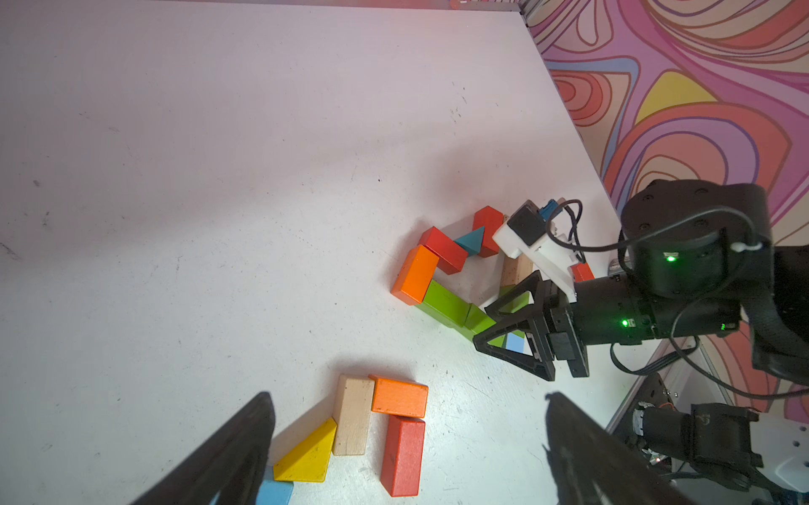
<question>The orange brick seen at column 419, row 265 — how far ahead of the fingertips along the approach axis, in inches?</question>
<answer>Around 8.8 inches.</answer>
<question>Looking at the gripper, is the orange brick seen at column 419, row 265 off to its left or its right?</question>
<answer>Right.</answer>
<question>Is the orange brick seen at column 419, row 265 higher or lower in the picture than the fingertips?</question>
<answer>Higher.</answer>
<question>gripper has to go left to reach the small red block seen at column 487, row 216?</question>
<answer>No.</answer>
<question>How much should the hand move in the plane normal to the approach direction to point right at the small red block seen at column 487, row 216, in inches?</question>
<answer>4.5 inches to the right, 2.1 inches down.</answer>
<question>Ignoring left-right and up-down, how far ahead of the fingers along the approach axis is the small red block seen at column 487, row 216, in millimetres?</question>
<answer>Around 309 millimetres.</answer>
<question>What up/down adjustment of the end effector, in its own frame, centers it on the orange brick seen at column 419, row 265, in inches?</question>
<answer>3.1 inches down.</answer>
